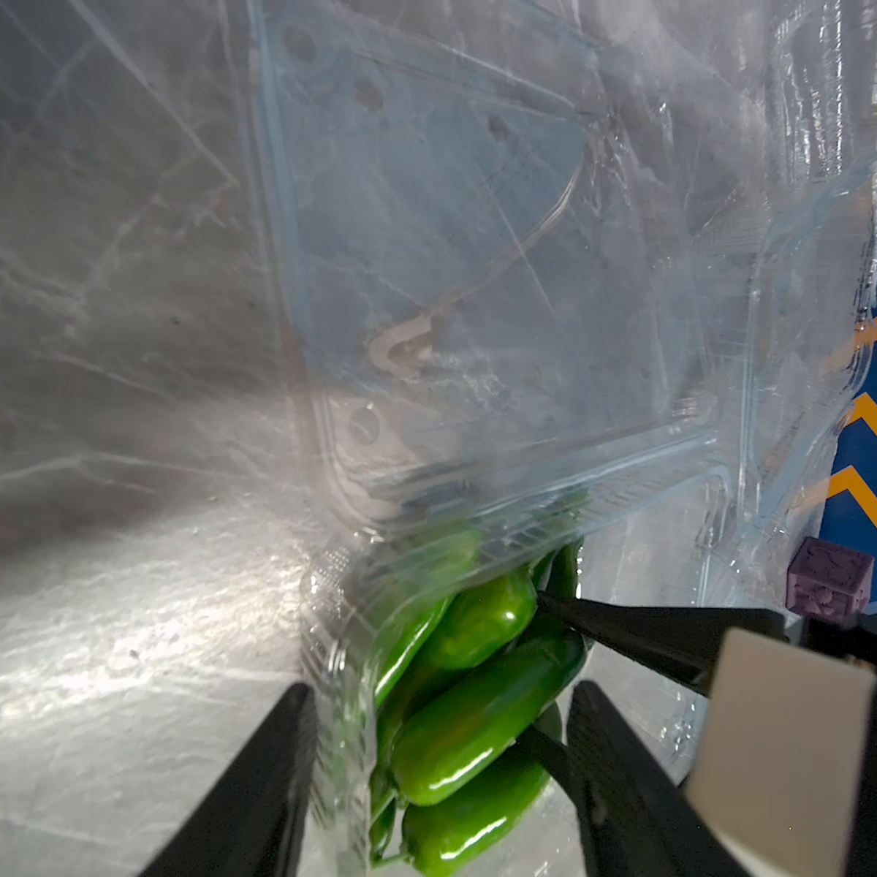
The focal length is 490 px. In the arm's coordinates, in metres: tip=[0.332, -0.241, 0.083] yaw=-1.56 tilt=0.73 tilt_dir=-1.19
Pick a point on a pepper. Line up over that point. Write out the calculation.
Pepper: at (464, 729)
Going straight down, the gripper lands at: (301, 572)
Offset right in the image: about 0.039 m
Offset up in the image: about -0.054 m
Image right, in the arm's axes = (cos(yaw), sin(yaw)) = (cos(-1.56), sin(-1.56)) = (0.011, -1.000)
Image up, in the arm's axes = (-sin(yaw), cos(yaw)) = (1.000, 0.011)
Move = offset right * image right + offset up * image up = 0.039 * (0.011, -1.000) + (-0.054) * (1.000, 0.011) = (-0.054, -0.040) m
Target = tip + move = (0.332, -0.241) + (-0.054, -0.040) = (0.278, -0.281) m
Distance to move = sqrt((-0.054)^2 + (-0.040)^2) = 0.067 m
Lined up before moving (within 0.02 m)? 0.067 >= 0.02, so no
